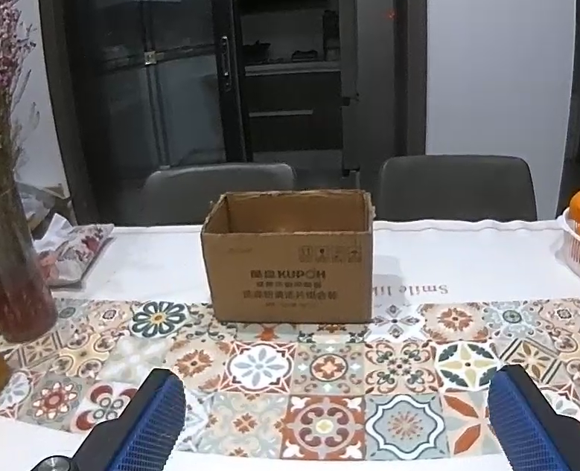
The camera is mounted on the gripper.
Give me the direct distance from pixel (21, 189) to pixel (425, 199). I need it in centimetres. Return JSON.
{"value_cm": 174.8}
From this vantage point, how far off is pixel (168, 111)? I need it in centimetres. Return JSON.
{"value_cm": 188.2}
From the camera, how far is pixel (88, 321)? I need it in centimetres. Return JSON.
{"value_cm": 70.9}
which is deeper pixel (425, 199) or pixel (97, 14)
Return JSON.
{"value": "pixel (97, 14)"}
